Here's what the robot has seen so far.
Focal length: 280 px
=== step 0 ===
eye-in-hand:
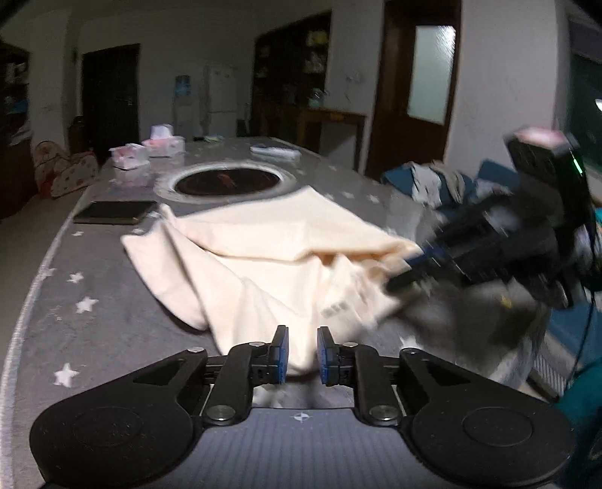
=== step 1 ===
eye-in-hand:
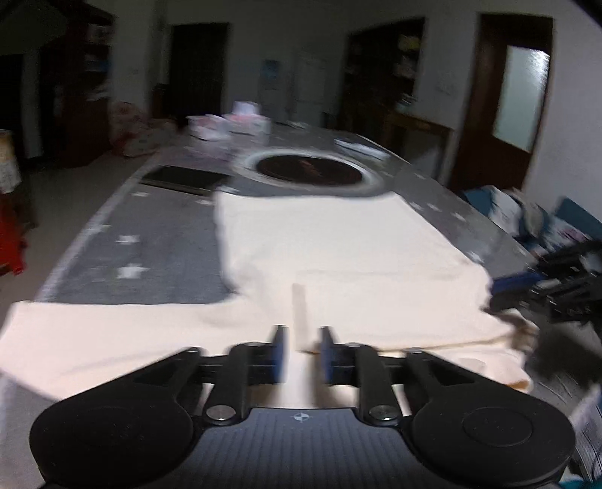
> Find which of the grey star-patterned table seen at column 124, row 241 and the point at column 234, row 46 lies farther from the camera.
point at column 234, row 46
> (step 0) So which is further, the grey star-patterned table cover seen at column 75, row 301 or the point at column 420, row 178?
point at column 420, row 178
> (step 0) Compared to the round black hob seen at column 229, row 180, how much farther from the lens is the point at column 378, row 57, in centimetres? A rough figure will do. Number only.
148
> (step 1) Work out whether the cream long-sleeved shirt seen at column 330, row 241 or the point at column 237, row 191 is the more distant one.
point at column 237, row 191
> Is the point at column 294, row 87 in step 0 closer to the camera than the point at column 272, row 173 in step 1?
No.
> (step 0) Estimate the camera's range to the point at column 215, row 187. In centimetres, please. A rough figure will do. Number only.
54
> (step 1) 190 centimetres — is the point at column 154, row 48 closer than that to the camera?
No.
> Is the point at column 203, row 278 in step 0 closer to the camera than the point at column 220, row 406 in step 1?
No.
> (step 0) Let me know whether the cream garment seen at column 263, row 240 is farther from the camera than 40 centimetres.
No.
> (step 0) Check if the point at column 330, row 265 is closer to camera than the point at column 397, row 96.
Yes.
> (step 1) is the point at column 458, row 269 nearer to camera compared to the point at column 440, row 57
Yes.
